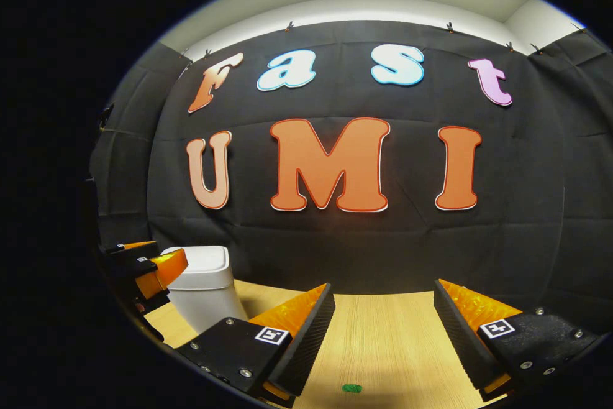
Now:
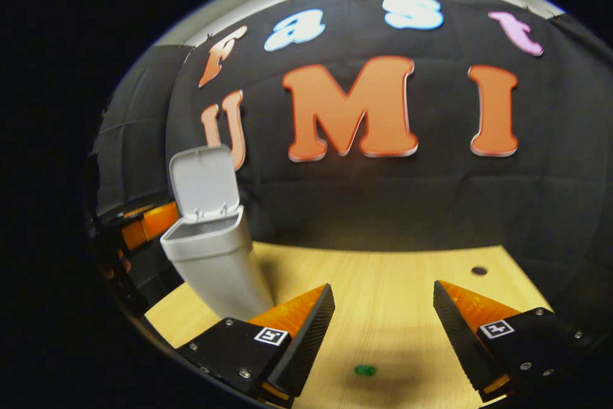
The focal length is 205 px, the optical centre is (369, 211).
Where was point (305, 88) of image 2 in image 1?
[290, 142]
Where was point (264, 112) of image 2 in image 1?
[251, 155]
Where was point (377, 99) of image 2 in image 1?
[355, 160]
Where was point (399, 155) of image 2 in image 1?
[371, 211]
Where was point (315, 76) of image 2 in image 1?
[301, 130]
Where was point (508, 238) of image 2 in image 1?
[469, 280]
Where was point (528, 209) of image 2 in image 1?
[488, 253]
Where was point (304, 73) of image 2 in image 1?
[291, 126]
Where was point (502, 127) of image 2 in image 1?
[463, 184]
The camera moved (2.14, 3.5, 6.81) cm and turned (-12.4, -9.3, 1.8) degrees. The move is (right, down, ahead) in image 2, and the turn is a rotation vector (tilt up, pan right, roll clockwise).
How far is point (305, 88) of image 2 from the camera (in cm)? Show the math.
In image 1: (290, 142)
Lens distortion: too large to triangulate
Depth by eye ≈ 45.9 cm
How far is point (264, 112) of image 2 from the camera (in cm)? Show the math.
In image 1: (251, 155)
Lens distortion: too large to triangulate
Depth by eye ≈ 50.3 cm
